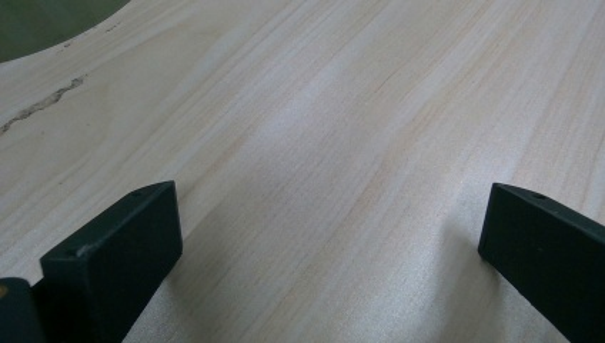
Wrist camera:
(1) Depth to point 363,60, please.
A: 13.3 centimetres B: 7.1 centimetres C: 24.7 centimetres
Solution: A
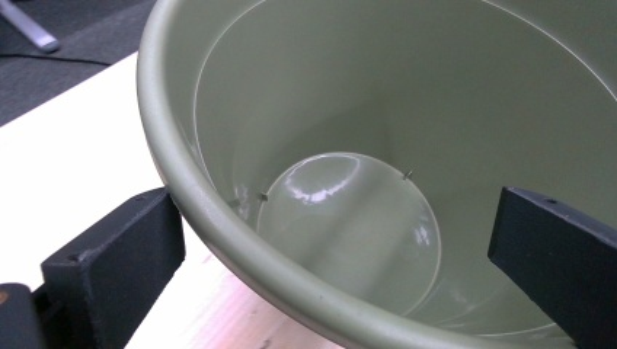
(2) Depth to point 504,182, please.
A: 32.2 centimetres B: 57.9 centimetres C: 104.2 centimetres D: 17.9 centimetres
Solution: D
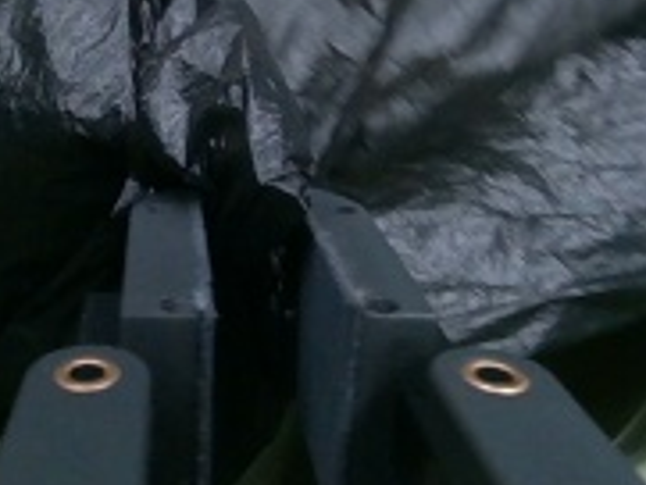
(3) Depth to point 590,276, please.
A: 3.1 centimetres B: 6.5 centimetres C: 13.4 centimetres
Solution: C
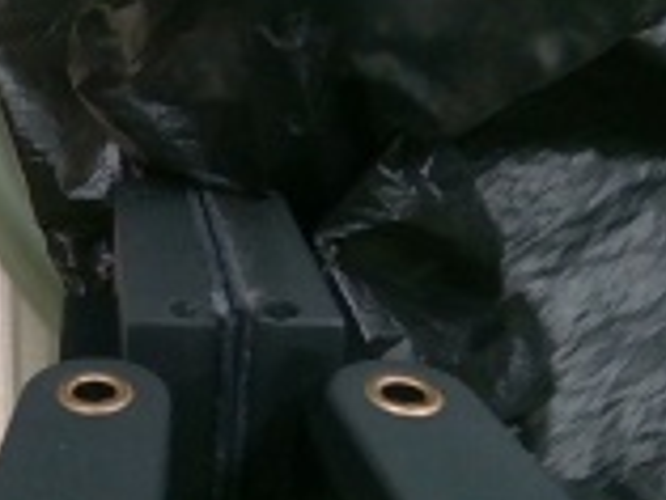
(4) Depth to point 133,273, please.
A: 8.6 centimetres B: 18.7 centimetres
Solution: A
